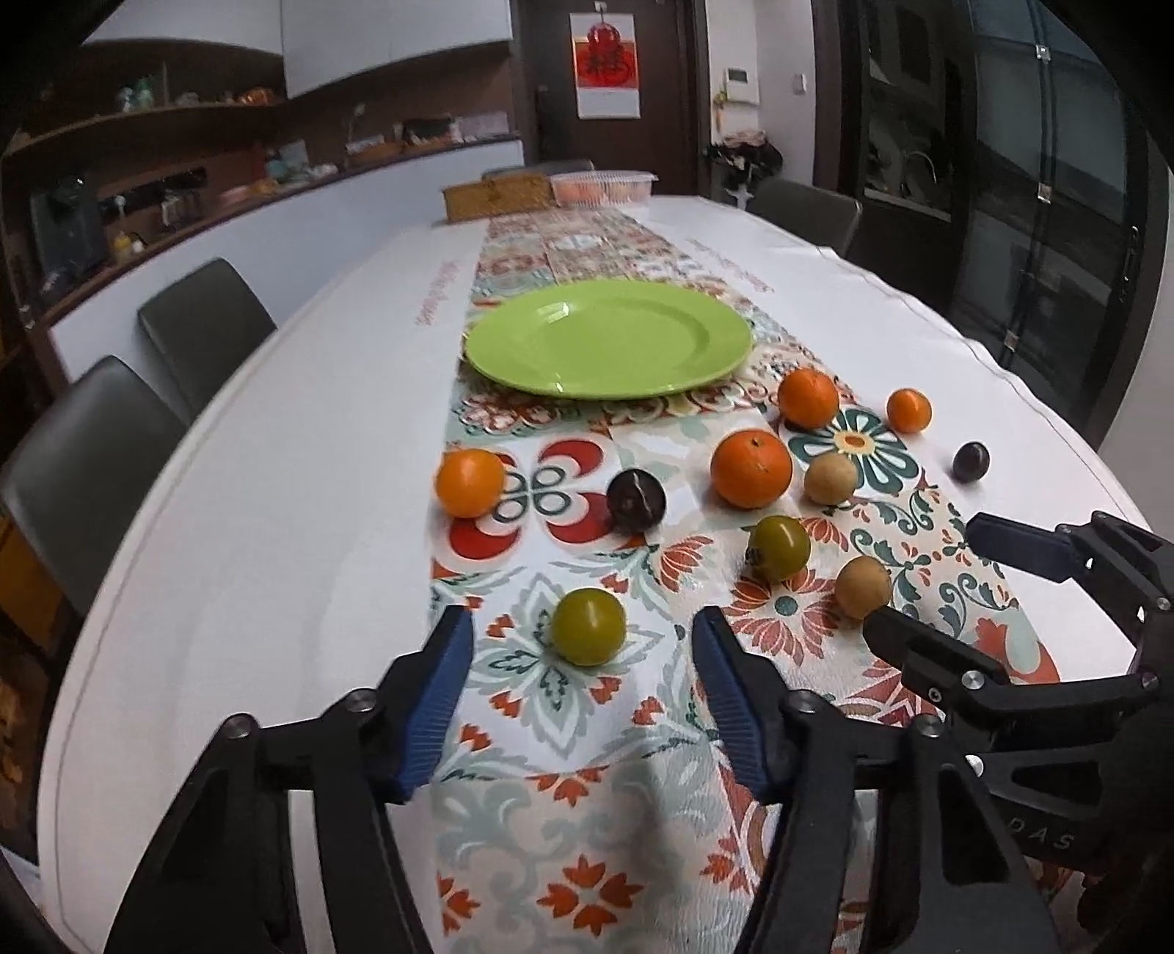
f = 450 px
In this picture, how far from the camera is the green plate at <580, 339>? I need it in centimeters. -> Approximately 34.3 cm.
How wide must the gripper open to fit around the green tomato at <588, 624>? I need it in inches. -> Approximately 1.0 in.
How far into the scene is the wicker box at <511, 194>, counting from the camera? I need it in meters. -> Approximately 0.882 m.
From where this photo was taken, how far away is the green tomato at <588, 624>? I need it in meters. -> Approximately 0.152 m.
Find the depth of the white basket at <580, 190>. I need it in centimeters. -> Approximately 89.0 cm.
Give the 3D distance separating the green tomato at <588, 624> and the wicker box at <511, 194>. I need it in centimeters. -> Approximately 107.1 cm.
